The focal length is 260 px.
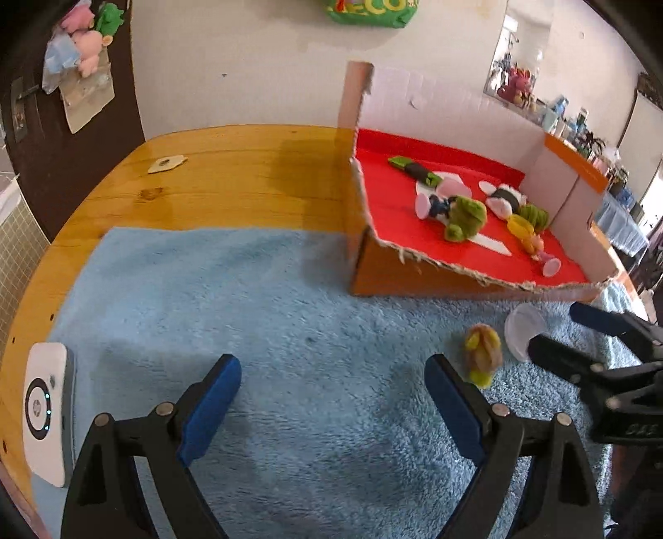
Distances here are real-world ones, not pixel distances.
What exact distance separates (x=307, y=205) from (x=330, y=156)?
0.105 metres

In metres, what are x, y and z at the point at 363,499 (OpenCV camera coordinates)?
(0.013, 0.093, 0.083)

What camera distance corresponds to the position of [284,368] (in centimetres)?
11.8

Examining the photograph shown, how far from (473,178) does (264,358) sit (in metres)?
0.314

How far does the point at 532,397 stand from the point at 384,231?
0.516ft

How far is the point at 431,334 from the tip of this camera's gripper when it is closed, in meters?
0.057

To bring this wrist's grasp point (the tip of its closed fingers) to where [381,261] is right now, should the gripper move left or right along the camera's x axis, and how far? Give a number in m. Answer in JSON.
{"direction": "right", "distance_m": 0.023}

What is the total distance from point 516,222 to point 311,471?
10.79 inches

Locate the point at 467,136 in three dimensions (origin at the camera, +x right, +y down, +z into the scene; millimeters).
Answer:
(165, -185, 239)

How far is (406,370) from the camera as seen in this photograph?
0.123 metres

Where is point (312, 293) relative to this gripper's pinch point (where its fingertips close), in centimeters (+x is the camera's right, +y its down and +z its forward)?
(-1.1, -3.2, 1.4)

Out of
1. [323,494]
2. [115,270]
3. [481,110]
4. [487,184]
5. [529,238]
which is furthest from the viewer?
[487,184]

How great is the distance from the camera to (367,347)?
129 millimetres

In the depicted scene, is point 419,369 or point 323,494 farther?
point 419,369

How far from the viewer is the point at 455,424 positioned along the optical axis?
7.7 centimetres

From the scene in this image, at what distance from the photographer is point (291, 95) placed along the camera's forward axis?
2.956 ft

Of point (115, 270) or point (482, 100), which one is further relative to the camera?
point (482, 100)

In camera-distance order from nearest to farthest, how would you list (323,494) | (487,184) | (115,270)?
1. (323,494)
2. (115,270)
3. (487,184)

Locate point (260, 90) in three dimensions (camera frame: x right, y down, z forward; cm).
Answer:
(-32.8, -89.8, 86.4)

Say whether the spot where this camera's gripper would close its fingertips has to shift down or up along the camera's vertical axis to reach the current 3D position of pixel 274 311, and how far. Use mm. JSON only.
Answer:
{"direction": "up", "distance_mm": 22}

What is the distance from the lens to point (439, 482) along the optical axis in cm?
8.8

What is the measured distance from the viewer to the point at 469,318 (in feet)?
0.474

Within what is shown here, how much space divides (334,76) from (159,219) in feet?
3.581

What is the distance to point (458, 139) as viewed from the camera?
0.797ft

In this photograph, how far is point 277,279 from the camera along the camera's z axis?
0.483ft

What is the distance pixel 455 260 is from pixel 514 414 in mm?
127

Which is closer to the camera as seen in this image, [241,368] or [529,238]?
[241,368]
